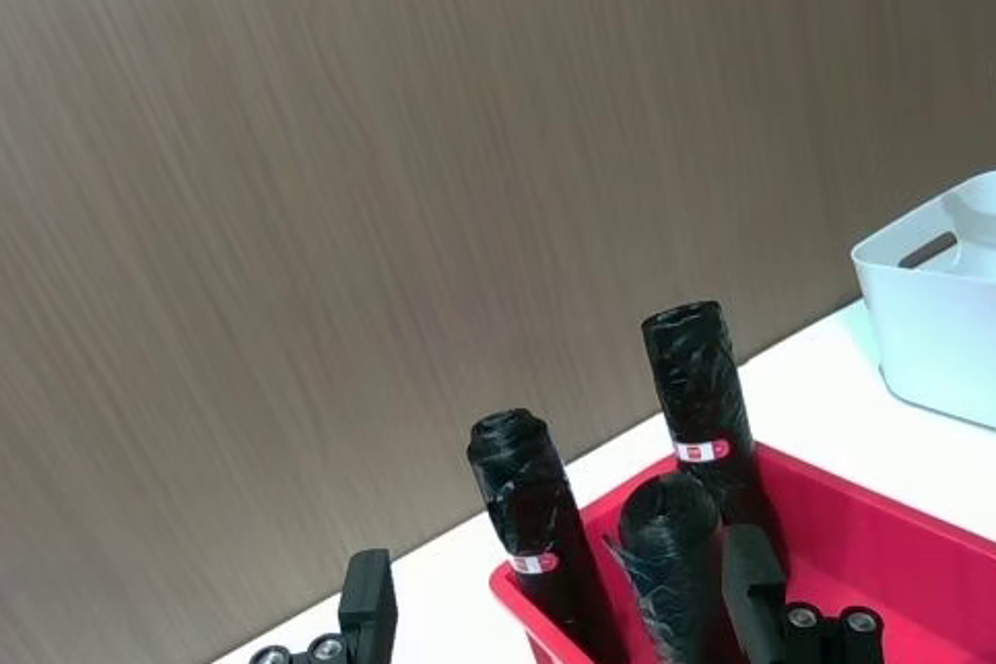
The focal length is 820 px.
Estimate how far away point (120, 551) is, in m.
0.51
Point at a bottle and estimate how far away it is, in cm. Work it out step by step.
Pixel: (514, 462)
Opposite edges: (509, 561), (585, 534)
Size in the image = √((585 − 509)² + (561 − 534)²) = 81 px
Actual size ≈ 4.0 cm
Depth = focal length × actual size / size in the image = 820 × 4.0 / 81 = 40.5 cm
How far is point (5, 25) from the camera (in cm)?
43.6
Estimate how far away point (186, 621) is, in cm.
53.9
